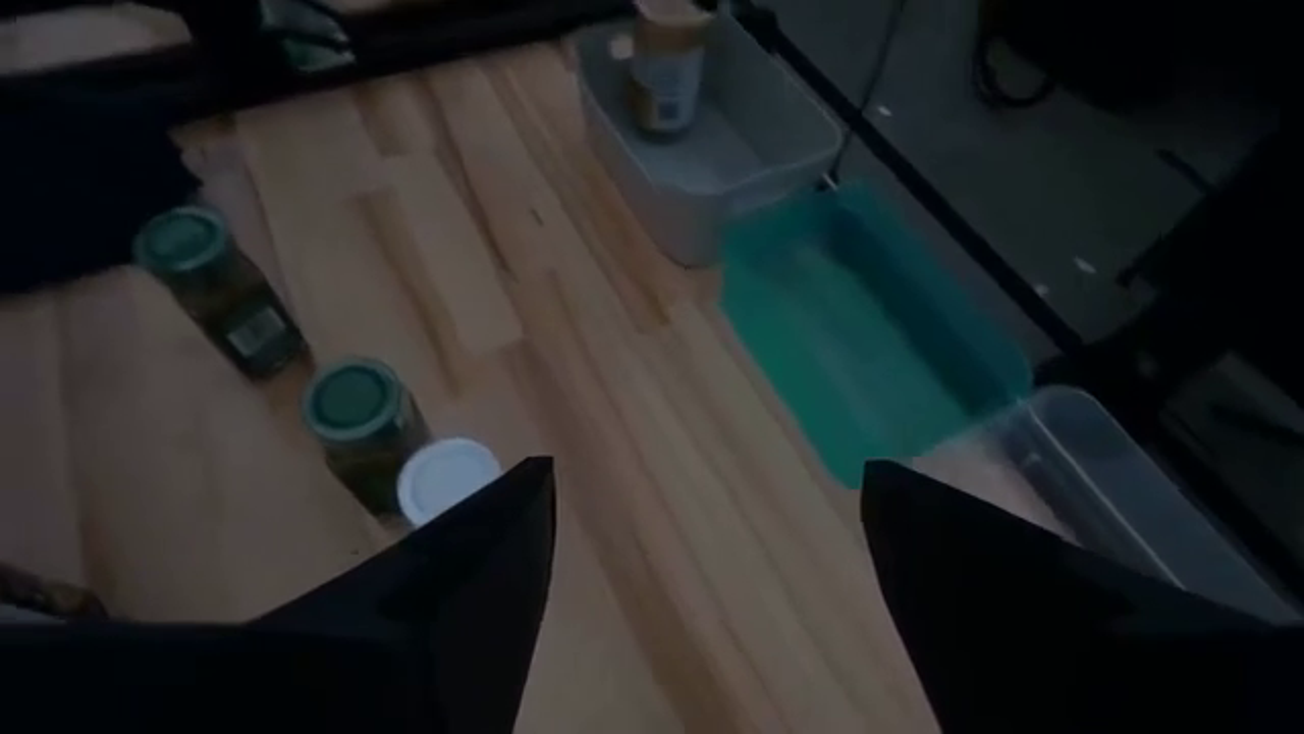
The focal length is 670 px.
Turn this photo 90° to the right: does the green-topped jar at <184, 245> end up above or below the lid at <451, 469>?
above

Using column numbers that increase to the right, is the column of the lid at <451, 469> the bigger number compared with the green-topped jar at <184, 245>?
yes

